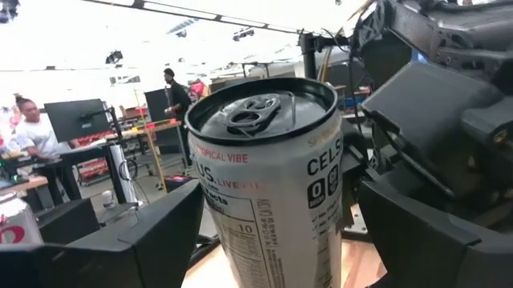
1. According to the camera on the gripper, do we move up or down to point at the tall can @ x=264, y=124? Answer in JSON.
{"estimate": "up"}
